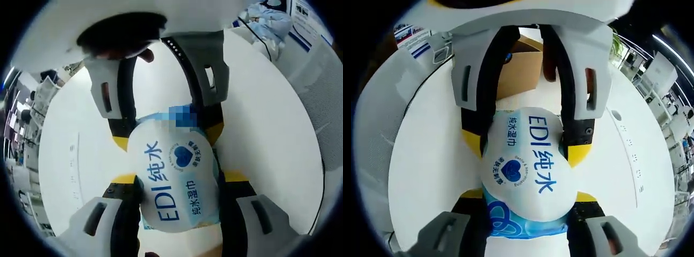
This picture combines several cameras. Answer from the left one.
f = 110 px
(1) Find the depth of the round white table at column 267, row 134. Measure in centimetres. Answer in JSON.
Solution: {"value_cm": 14.2}
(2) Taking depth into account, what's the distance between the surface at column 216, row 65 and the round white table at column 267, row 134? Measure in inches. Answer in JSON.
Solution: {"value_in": 6.1}
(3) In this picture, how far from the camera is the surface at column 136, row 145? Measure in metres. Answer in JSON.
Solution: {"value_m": 0.094}
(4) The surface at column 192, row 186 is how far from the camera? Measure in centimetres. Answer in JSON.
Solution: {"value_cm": 7.6}
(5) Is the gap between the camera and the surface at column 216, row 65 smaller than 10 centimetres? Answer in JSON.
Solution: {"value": true}
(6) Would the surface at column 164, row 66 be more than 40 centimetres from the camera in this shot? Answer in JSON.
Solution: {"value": false}
